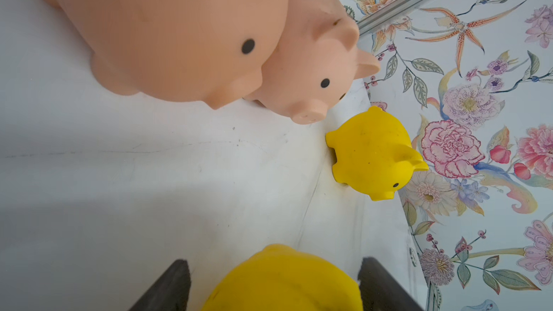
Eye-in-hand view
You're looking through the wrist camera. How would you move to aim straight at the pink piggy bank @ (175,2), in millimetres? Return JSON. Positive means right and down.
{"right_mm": -35, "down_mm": -90}
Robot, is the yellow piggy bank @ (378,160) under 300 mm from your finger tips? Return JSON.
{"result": true}
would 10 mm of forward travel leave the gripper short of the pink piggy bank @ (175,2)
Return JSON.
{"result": true}
